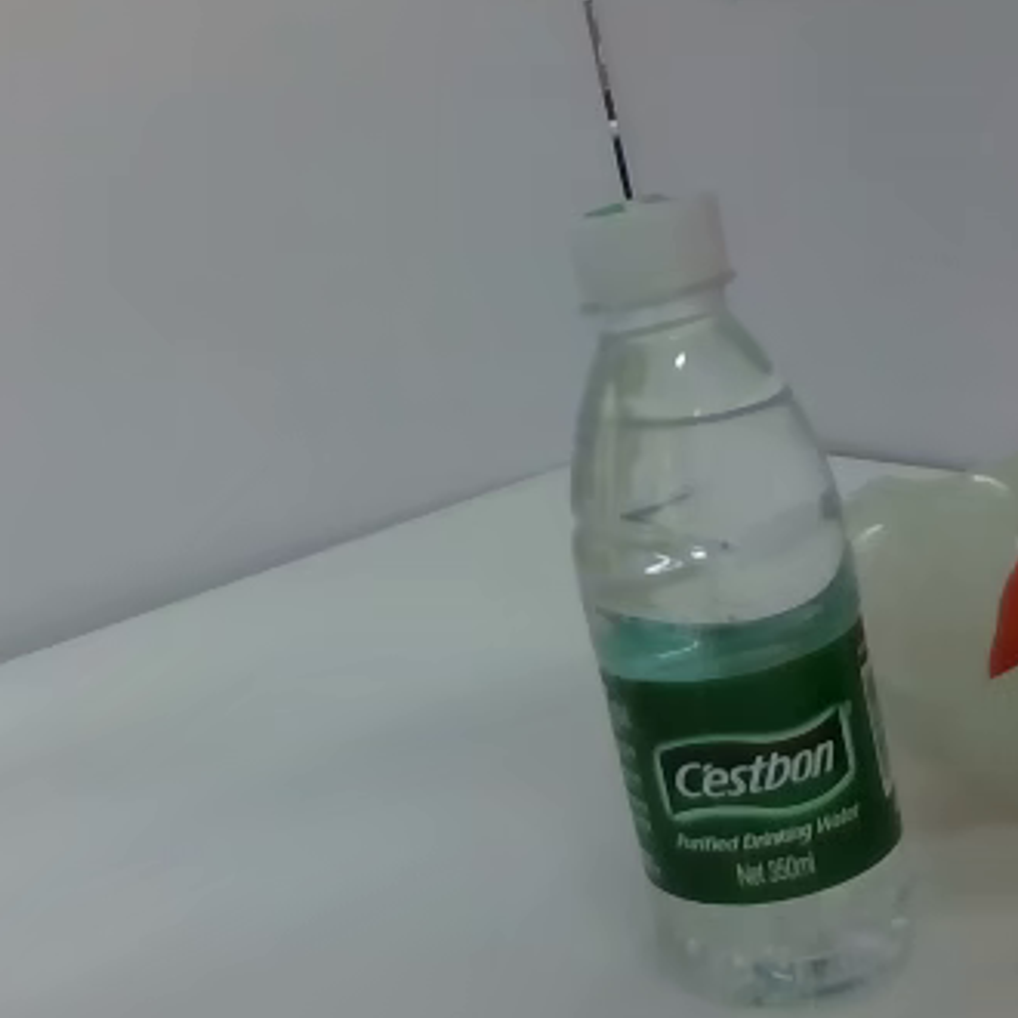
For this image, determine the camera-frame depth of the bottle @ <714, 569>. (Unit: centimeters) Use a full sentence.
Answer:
In this image, the depth of the bottle @ <714, 569> is roughly 38.5 centimetres.
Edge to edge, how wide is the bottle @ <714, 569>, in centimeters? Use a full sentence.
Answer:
The bottle @ <714, 569> is roughly 5.7 centimetres across.
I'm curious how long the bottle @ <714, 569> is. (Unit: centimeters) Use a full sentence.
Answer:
The physical length of the bottle @ <714, 569> comes to roughly 17.5 centimetres.
